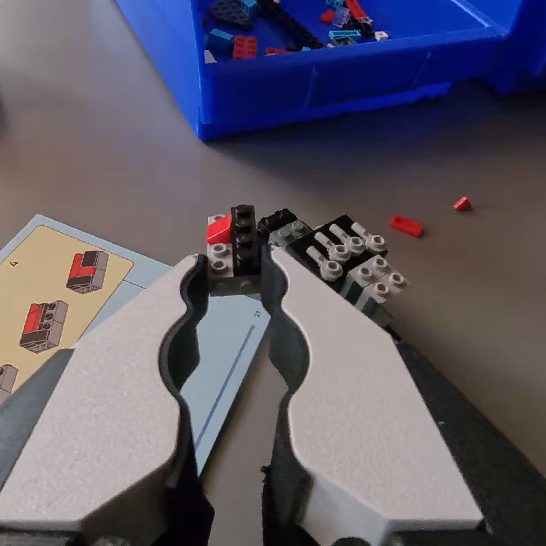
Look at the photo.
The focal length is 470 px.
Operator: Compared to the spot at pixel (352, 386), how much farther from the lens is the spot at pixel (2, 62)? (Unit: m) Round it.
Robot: 0.21 meters farther.
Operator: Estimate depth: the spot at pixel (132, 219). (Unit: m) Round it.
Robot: Roughly 0.23 meters.
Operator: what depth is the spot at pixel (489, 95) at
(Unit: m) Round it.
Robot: 0.37 meters, roughly.
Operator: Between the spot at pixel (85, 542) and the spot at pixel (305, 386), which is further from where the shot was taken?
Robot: My answer is the spot at pixel (305, 386).
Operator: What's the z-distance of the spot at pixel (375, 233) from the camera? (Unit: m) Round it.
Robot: Maybe 0.26 meters.
